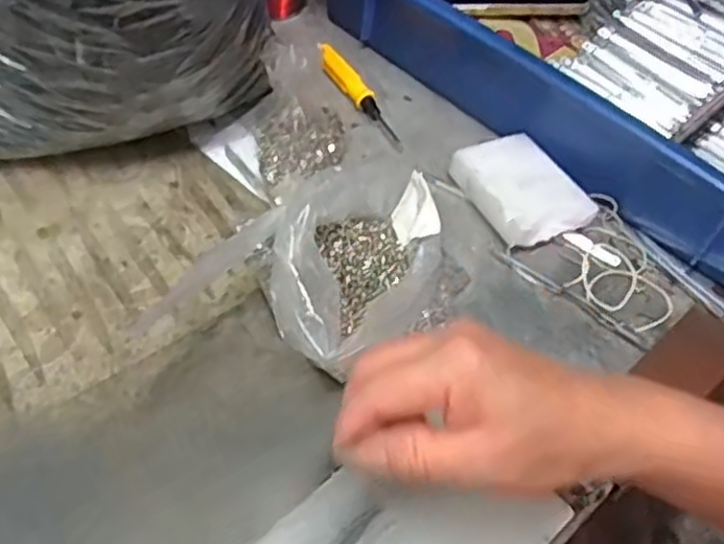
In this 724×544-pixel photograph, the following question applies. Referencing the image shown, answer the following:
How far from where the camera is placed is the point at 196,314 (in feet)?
1.368

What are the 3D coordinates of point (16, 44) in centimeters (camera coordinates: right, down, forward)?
(-17.6, -11.5, 37.5)

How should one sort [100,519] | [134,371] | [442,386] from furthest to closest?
[134,371] → [100,519] → [442,386]

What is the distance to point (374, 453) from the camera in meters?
0.286

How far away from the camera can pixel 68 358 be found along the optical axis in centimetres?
39.0

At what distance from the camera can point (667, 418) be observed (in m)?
0.280

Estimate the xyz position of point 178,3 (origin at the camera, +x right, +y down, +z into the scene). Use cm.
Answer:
(-9.2, -13.5, 37.0)

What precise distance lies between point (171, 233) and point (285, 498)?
0.595 feet

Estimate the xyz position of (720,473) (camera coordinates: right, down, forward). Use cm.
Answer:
(13.3, 7.5, 27.4)

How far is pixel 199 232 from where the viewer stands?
1.489ft

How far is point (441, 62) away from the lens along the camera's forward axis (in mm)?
539

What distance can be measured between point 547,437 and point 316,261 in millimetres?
164

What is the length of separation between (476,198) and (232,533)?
25.6 centimetres

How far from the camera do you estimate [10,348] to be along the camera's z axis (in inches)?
15.32

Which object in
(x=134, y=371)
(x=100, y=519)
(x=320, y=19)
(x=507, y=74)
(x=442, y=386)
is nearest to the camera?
(x=442, y=386)

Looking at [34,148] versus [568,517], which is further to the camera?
[34,148]

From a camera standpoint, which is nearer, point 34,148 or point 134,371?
point 134,371

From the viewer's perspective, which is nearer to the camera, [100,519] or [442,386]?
[442,386]

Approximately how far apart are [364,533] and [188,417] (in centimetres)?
10.7

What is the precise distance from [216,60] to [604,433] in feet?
0.978

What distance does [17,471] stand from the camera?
35.2 centimetres

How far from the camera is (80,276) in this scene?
0.422 metres

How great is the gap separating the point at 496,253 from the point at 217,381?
7.56 inches
